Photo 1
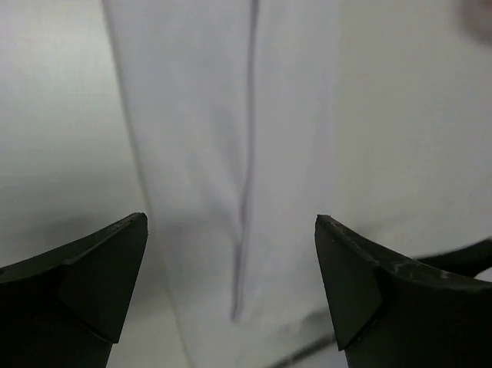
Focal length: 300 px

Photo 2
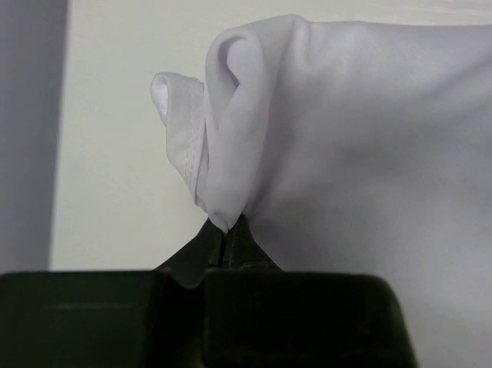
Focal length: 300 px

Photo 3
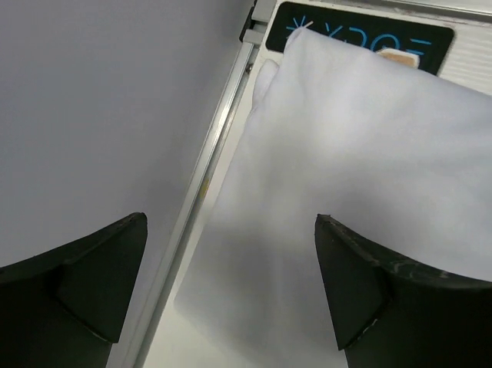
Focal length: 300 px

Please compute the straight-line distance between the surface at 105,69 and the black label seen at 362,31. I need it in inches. I get 5.9 inches.
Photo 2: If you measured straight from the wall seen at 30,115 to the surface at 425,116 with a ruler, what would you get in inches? Around 11.1 inches.
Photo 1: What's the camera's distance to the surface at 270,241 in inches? Depth: 12.0 inches.
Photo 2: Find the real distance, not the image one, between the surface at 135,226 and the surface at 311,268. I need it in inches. That's roughly 5.2 inches.
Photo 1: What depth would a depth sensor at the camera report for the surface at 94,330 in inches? 3.9 inches, roughly.
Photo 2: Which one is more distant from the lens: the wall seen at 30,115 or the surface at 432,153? My answer is the wall seen at 30,115.
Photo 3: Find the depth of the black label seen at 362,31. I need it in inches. Around 7.1 inches.
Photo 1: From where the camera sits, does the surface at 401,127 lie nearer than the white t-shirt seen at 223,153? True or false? False
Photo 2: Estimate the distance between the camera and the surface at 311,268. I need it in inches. Approximately 6.6 inches.
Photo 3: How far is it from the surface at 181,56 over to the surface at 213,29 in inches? About 1.4 inches, straight-line.
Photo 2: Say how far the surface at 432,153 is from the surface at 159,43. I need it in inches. Looks like 6.6 inches.
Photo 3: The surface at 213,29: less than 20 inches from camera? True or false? True
